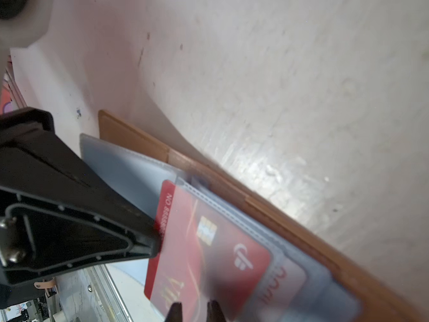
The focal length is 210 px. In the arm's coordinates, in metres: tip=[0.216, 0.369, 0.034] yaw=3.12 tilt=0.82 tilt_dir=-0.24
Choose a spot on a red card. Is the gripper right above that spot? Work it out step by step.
Red card: pixel (199, 256)
Spot straight below the gripper: (206, 301)
Offset right in the image: about -0.004 m
Offset up in the image: about 0.021 m
Image right, in the arm's axes = (cos(yaw), sin(yaw)) = (cos(3.12), sin(3.12)) = (-1.000, 0.022)
Image up, in the arm's axes = (-sin(yaw), cos(yaw)) = (-0.022, -1.000)
Move = offset right * image right + offset up * image up = -0.004 * (-1.000, 0.022) + 0.021 * (-0.022, -1.000) = (0.004, -0.021) m
New position = tip + move = (0.216, 0.369) + (0.004, -0.021) = (0.220, 0.348) m
Length of the move = sqrt(0.004^2 + (-0.021)^2) = 0.021 m
Lined up (within 0.02 m)? 0.021 >= 0.02, so no
